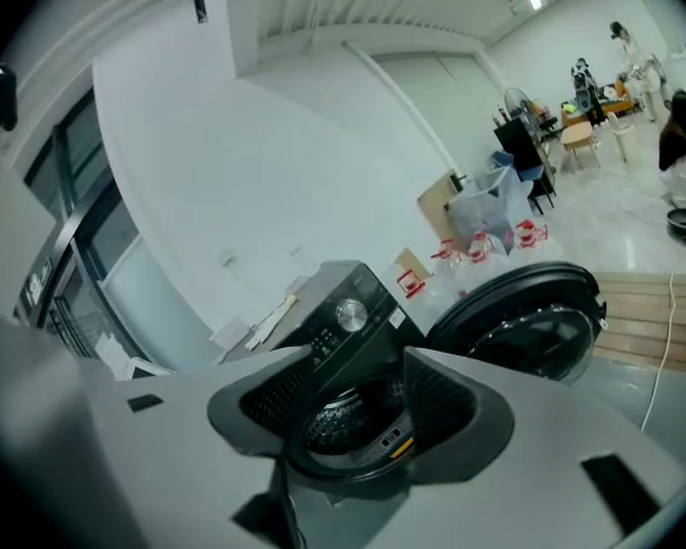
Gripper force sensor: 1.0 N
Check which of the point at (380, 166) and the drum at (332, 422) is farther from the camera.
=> the point at (380, 166)
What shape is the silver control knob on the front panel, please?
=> The silver knob is round.
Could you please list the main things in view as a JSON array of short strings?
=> ["washing machine", "gripper jaws", "clear plastic bottles", "plastic bin", "standing fan", "small table", "people", "white cable", "windows", "white wall"]
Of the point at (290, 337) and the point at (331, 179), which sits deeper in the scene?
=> the point at (331, 179)
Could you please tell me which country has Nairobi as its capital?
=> Kenya
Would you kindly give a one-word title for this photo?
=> Laundry
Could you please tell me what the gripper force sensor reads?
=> 1.0 N
